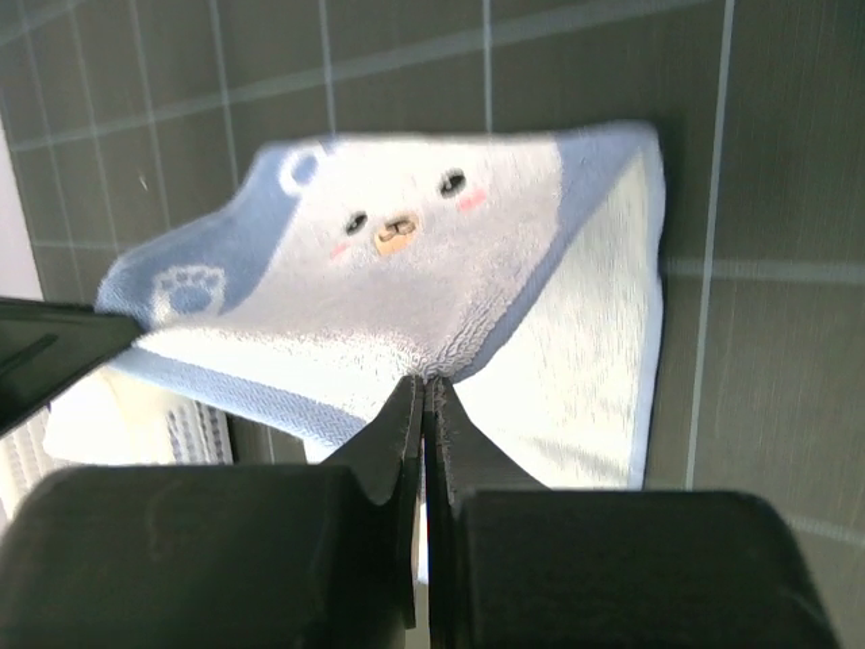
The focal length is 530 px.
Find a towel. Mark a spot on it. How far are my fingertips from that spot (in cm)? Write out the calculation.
Where the fingertips would meet: pixel (424, 388), depth ≈ 14.9 cm
Towel: pixel (368, 260), depth ≈ 24.9 cm
Ahead = object depth - fingertip depth = 24.9 - 14.9 = 10.0 cm
Right of the fingertips ≈ -2.8 cm
Down from the fingertips ≈ -4.8 cm
Distance = √(ahead² + right² + down²) = √(10.0² + (-2.8)² + (-4.8)²) = 11.4 cm
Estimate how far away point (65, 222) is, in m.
0.57
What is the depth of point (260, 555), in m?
0.03
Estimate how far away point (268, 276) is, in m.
0.28
